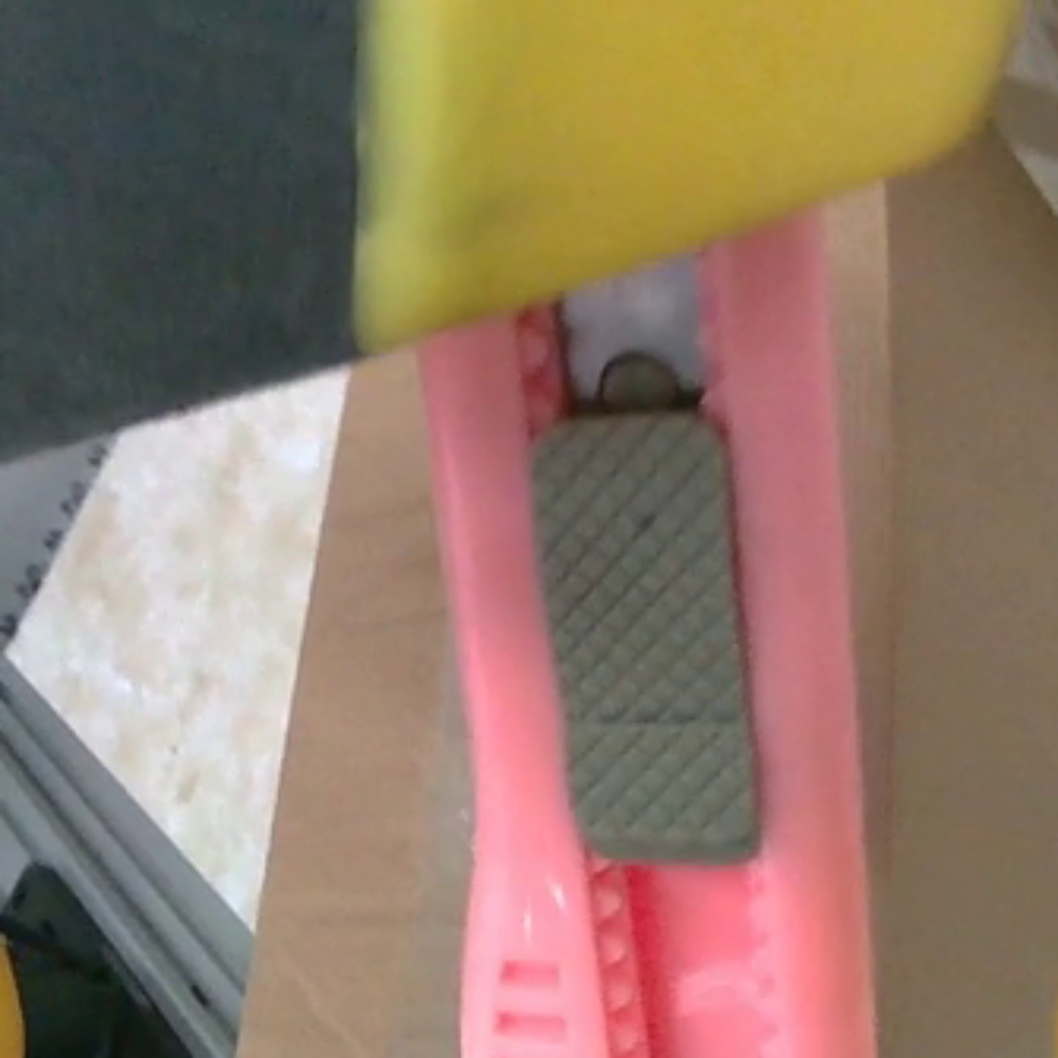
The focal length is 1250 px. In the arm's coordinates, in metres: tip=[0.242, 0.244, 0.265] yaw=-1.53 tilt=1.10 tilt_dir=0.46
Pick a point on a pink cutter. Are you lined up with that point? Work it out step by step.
Pink cutter: pixel (649, 696)
Spot straight below the gripper: (556, 991)
Gap right in the picture ~ 0.018 m
Gap up in the picture ~ 0.016 m
Picture right, in the arm's axes = (cos(yaw), sin(yaw)) = (cos(-1.53), sin(-1.53)) = (0.041, -0.999)
Picture up, in the arm's axes = (-sin(yaw), cos(yaw)) = (0.999, 0.041)
Move = gap right * picture right + gap up * picture up = 0.018 * (0.041, -0.999) + 0.016 * (0.999, 0.041) = (0.017, -0.017) m
Target = tip + move = (0.242, 0.244) + (0.017, -0.017) = (0.259, 0.227) m
Distance to move = sqrt(0.017**2 + (-0.017)**2) = 0.024 m
Lined up (within 0.02 m)? 0.024 >= 0.02, so no
